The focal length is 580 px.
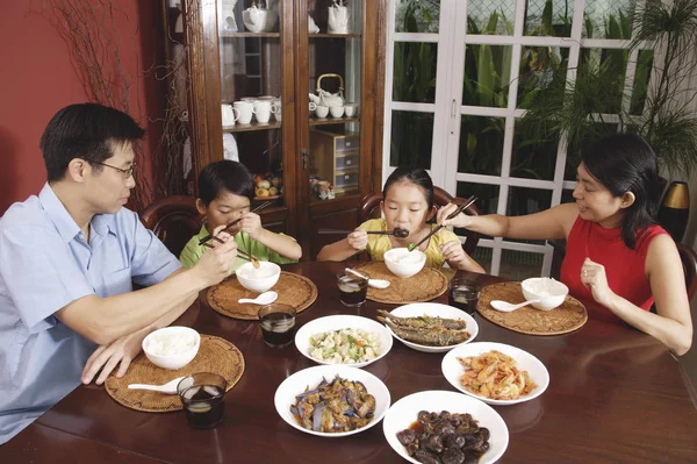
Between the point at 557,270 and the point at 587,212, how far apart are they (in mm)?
1454

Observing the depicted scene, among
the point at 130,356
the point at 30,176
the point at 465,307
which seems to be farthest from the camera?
the point at 30,176

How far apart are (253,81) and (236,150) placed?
38 centimetres

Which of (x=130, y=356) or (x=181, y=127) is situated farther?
(x=181, y=127)

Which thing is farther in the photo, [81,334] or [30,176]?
[30,176]

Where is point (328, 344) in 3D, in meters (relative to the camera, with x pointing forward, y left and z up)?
(1.49, 0.05, -0.29)

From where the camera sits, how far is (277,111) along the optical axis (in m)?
3.17

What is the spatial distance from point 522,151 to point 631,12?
3.09 ft

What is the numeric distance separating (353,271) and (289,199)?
1480 mm

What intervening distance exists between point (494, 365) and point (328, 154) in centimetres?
226

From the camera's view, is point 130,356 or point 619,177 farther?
point 619,177

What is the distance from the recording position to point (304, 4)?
302 centimetres

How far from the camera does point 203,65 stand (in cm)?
279

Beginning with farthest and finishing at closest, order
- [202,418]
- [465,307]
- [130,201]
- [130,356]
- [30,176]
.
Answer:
[130,201]
[30,176]
[465,307]
[130,356]
[202,418]

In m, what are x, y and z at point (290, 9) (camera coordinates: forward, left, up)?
(2.98, 0.30, 1.14)

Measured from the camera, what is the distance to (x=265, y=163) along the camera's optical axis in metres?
3.26

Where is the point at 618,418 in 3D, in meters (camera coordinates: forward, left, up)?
(1.25, -0.58, -0.40)

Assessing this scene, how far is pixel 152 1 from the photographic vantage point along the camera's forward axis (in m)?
3.06

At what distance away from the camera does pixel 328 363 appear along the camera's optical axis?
141cm

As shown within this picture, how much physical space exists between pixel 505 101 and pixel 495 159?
1.21 ft

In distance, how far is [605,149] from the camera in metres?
1.87

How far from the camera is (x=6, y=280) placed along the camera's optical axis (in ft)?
4.62

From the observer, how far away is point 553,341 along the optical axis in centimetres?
156
